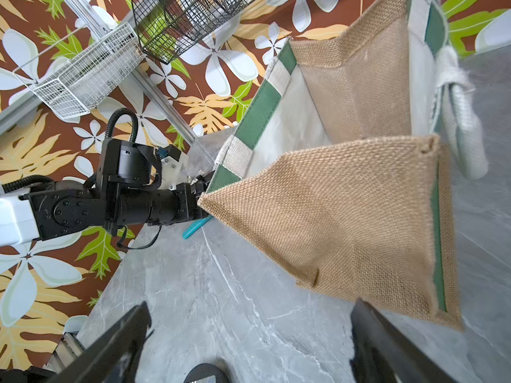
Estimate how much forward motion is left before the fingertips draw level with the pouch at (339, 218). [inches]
4.9in

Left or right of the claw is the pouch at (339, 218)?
right

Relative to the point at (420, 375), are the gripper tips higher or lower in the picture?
higher

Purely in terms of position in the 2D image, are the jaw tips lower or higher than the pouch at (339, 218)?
lower

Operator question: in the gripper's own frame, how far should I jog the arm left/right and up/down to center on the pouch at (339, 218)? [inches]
right 3.7in, down 1.3in

